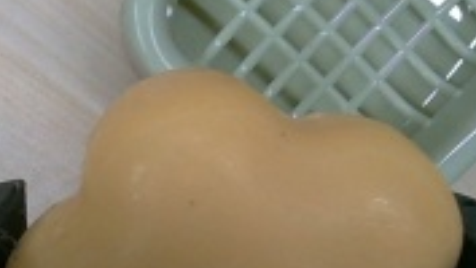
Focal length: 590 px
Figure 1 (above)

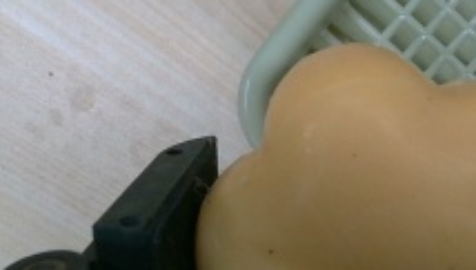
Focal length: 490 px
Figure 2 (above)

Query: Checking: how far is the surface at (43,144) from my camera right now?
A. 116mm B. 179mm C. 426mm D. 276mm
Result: B.
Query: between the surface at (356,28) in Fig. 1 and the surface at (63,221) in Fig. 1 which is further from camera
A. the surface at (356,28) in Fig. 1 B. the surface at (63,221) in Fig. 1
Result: A.
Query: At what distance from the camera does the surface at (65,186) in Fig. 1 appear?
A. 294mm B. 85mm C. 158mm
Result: C.
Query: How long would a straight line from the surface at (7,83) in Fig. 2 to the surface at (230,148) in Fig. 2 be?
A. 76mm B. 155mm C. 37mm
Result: A.
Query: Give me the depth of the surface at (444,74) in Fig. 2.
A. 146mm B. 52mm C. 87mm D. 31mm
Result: A.
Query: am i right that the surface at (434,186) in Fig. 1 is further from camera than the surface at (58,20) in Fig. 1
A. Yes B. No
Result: B.
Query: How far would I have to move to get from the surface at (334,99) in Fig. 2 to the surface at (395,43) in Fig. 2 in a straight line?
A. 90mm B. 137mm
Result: A.
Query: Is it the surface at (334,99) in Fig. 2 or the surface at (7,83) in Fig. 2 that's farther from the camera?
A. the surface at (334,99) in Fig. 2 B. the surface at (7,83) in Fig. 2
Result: B.
